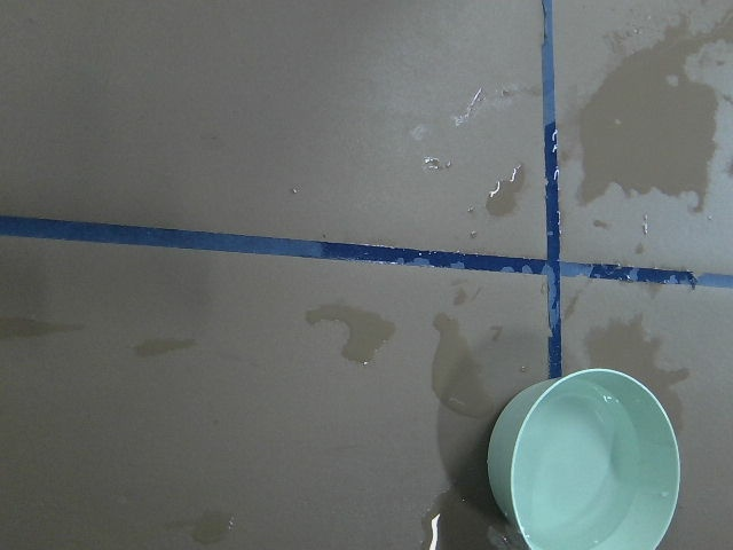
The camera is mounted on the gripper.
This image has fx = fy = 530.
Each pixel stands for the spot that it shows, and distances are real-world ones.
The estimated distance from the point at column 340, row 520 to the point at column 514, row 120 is 0.276 metres.
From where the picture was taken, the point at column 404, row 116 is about 0.335 metres away.
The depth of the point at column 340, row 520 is 0.300 metres.
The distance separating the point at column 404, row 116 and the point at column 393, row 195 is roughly 0.052 metres.
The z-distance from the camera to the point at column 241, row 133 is 0.302 metres.
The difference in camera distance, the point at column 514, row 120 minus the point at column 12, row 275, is 0.101 metres.
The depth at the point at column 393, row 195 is 0.328 metres.
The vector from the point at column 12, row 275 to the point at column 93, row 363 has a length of 0.058 metres.
